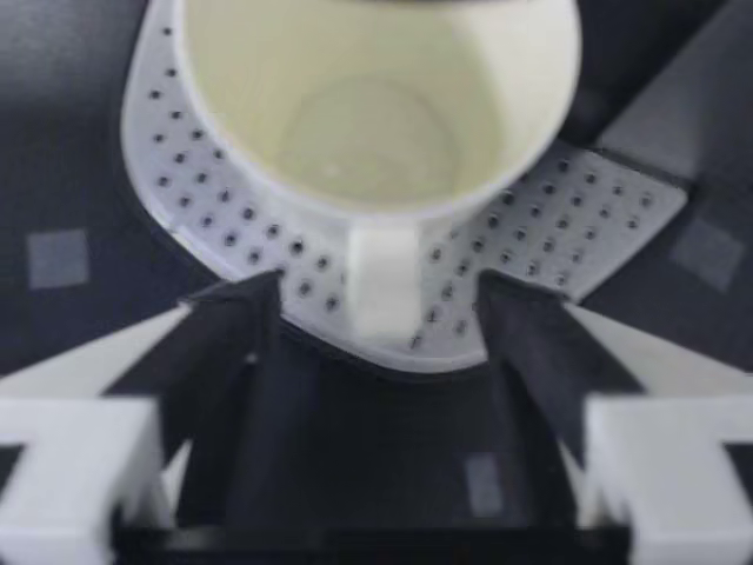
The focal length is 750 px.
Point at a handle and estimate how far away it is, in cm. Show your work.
Position in the image: (382, 291)
Edge pixels: (347, 283), (419, 283)
Size in the image = 419 - 347 = 72 px
Physical size ~ 1.4 cm
Depth = focal length * physical size / size in the image = 750 * 1.4 / 72 = 14.6 cm
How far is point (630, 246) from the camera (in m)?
0.228
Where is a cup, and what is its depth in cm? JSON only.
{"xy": [378, 120], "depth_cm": 21.5}
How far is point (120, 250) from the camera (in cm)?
25.3
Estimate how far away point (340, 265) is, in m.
0.225
